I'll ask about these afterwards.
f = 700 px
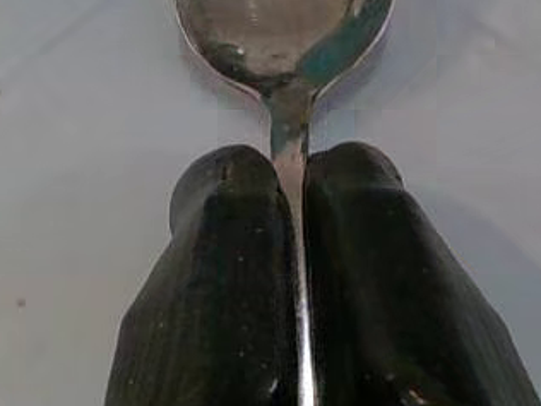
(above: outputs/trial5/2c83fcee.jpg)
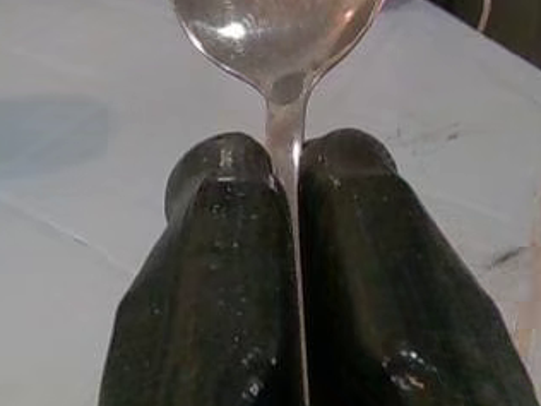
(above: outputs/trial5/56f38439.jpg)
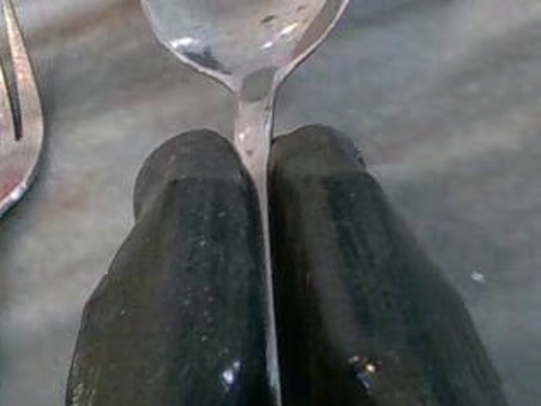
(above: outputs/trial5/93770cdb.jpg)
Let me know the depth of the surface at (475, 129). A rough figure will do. Approx. 108mm
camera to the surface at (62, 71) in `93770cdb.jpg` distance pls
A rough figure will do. Approx. 146mm
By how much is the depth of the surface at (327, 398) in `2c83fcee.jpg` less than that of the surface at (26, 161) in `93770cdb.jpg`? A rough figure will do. 62mm
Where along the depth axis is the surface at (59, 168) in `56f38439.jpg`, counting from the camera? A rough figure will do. Approx. 293mm
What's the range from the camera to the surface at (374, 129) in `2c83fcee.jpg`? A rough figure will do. Approx. 111mm
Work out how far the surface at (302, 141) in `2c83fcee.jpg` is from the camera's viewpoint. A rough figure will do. Approx. 114mm
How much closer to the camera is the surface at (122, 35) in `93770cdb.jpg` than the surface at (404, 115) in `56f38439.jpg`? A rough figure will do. 195mm
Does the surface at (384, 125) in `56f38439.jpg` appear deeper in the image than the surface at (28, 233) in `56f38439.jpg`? Yes
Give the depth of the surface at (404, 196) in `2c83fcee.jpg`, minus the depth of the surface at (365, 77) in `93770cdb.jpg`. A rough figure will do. -32mm
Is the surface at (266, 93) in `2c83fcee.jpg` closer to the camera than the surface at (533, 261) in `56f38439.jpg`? Yes
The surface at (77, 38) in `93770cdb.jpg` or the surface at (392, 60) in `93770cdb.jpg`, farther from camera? The surface at (77, 38) in `93770cdb.jpg`
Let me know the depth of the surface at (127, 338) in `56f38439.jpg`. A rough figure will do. Approx. 63mm
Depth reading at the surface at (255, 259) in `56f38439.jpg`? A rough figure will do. Approx. 67mm
